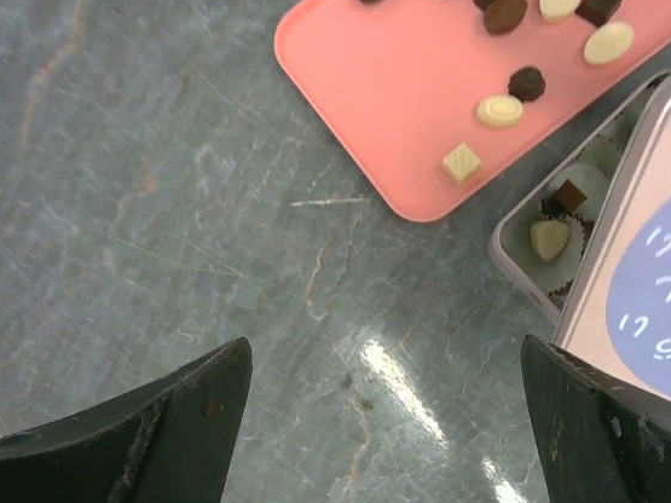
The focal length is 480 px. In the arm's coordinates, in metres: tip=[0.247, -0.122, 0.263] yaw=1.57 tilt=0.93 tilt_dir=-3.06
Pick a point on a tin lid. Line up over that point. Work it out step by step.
Tin lid: at (666, 311)
Where the gripper would land: (422, 324)
Gap right in the picture ~ 0.130 m
Gap up in the picture ~ 0.010 m
Picture right, in the arm's axes = (cos(yaw), sin(yaw)) = (cos(1.57), sin(1.57)) = (0.001, 1.000)
Picture up, in the arm's axes = (-sin(yaw), cos(yaw)) = (-1.000, 0.001)
Move = gap right * picture right + gap up * picture up = 0.130 * (0.001, 1.000) + 0.010 * (-1.000, 0.001) = (-0.010, 0.130) m
Target = tip + move = (0.247, -0.122) + (-0.010, 0.130) = (0.237, 0.008) m
Length of the move = sqrt((-0.010)**2 + 0.130**2) = 0.130 m
Lined up before the move (within 0.02 m)? 0.130 >= 0.02, so no
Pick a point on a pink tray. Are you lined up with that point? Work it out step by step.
Pink tray: at (395, 71)
Where the gripper would land: (422, 324)
Gap right in the picture ~ -0.020 m
Gap up in the picture ~ 0.214 m
Picture right, in the arm's axes = (cos(yaw), sin(yaw)) = (cos(1.57), sin(1.57)) = (0.001, 1.000)
Picture up, in the arm's axes = (-sin(yaw), cos(yaw)) = (-1.000, 0.001)
Move = gap right * picture right + gap up * picture up = -0.020 * (0.001, 1.000) + 0.214 * (-1.000, 0.001) = (-0.214, -0.020) m
Target = tip + move = (0.247, -0.122) + (-0.214, -0.020) = (0.033, -0.142) m
Length of the move = sqrt((-0.214)**2 + (-0.020)**2) = 0.215 m
Lined up (within 0.02 m)? 0.215 >= 0.02, so no
